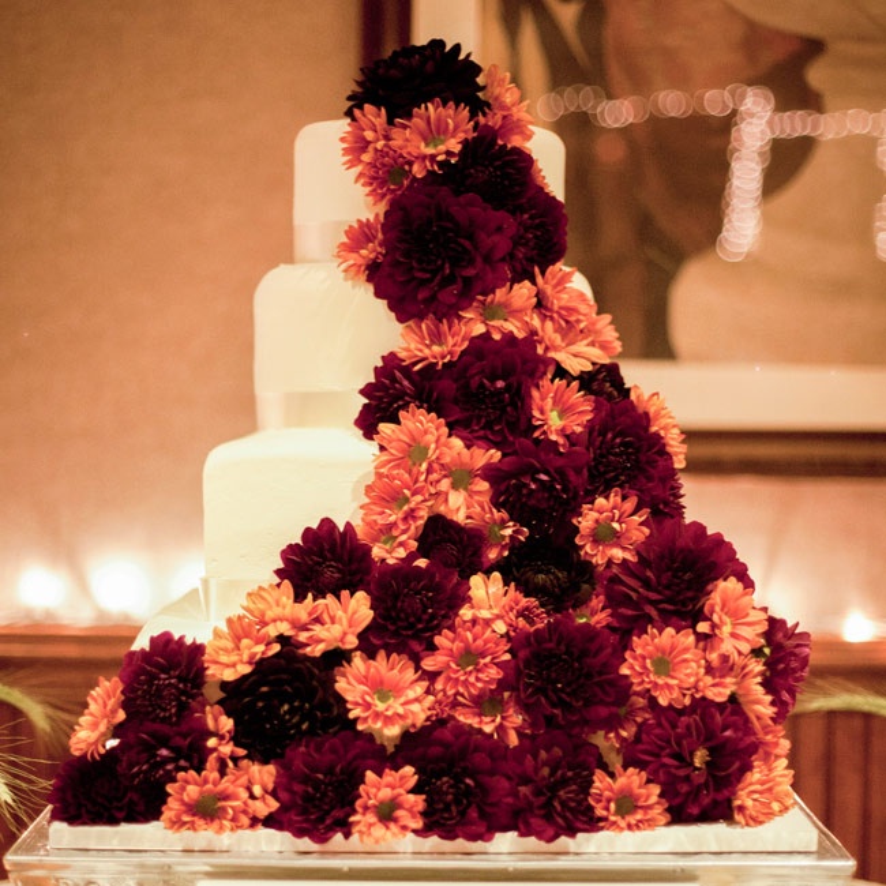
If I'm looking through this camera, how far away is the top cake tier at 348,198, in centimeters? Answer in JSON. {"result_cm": 80.0}
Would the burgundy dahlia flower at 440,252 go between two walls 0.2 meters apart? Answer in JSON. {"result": true}
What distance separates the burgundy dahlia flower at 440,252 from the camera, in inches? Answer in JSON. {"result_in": 27.8}
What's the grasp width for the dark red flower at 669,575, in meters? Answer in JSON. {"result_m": 0.072}
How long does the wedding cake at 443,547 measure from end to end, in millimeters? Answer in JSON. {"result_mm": 430}
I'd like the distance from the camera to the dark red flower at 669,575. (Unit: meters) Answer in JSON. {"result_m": 0.666}
